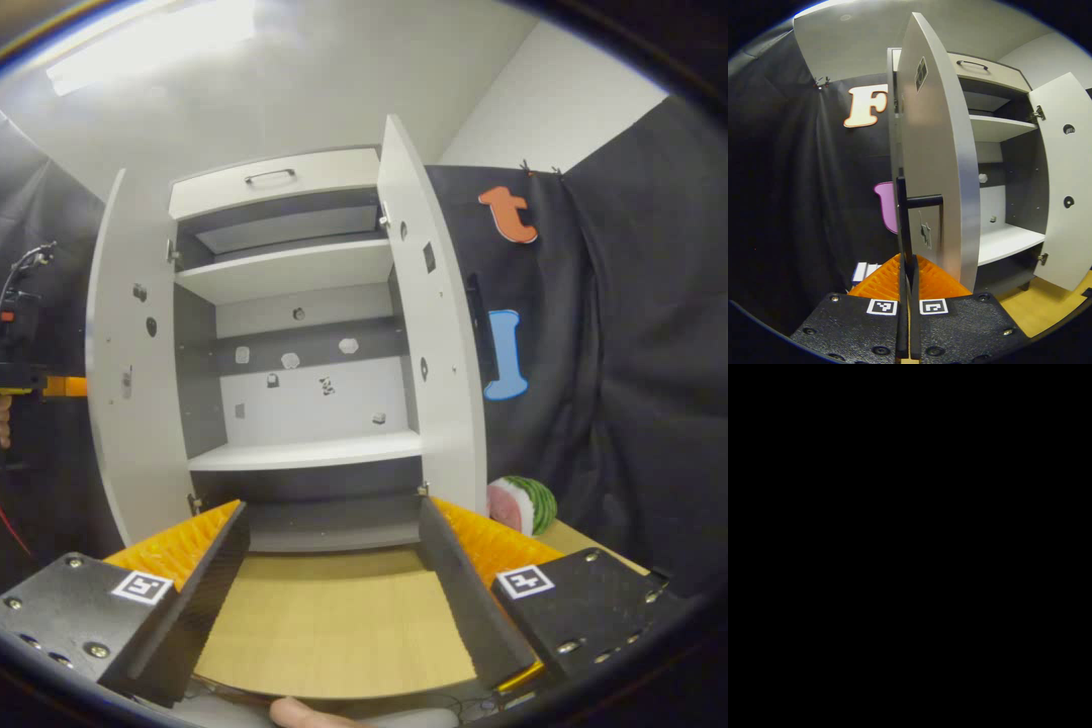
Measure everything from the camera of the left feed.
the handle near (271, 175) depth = 55 cm
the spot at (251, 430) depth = 76 cm
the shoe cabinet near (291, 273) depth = 64 cm
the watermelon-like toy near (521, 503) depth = 66 cm
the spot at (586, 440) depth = 83 cm
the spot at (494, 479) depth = 83 cm
